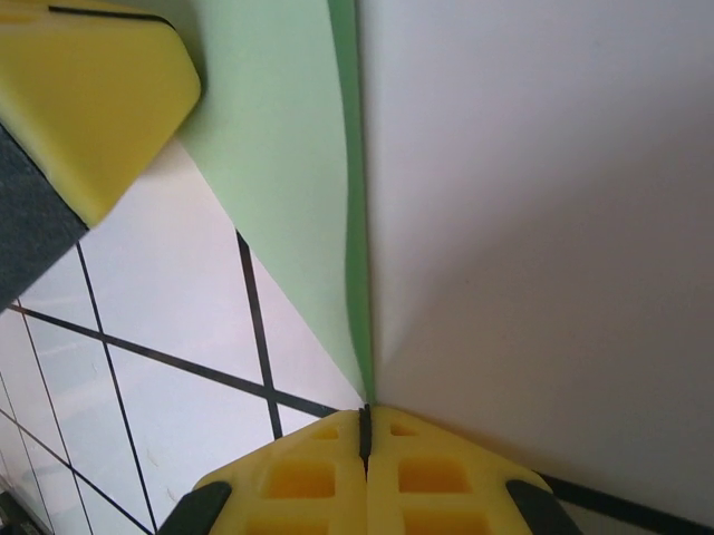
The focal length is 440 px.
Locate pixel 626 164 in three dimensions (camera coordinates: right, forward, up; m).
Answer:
(0.034, 0.055, 0.014)

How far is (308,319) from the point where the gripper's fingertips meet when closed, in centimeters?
2.7

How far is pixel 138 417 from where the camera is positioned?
17.4 centimetres

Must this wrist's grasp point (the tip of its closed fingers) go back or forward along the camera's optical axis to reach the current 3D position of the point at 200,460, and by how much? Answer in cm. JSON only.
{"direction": "forward", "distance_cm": 5.7}

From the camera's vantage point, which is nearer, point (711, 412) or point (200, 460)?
point (711, 412)

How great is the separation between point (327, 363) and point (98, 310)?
0.118m

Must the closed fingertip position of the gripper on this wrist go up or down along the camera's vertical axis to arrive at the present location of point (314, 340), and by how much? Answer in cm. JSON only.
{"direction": "up", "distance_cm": 1.9}

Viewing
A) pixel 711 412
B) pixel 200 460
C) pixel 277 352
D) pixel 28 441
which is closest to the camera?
pixel 711 412

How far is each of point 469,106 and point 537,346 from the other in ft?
0.125

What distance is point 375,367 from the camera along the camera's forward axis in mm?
90

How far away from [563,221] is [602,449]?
3.5 centimetres

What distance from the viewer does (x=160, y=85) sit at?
0.088 m

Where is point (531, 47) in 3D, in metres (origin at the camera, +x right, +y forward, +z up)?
(0.023, 0.058, 0.030)

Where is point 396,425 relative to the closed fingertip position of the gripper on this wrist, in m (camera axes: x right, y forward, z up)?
(0.005, -0.012, 0.006)

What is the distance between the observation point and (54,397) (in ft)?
0.793

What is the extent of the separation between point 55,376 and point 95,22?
8.32 inches

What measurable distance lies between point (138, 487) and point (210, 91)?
0.181 m

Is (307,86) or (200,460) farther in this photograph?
(200,460)

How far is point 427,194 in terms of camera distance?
7.3cm

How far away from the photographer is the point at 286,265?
0.318 feet

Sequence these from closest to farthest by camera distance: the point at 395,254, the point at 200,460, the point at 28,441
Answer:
the point at 395,254, the point at 200,460, the point at 28,441

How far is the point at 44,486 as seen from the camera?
0.321 meters

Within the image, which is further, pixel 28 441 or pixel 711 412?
pixel 28 441

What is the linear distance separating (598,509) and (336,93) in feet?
0.267

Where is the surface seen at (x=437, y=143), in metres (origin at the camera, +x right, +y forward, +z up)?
(0.013, 0.069, 0.020)

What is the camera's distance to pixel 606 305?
0.061 meters

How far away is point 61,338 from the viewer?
207 millimetres
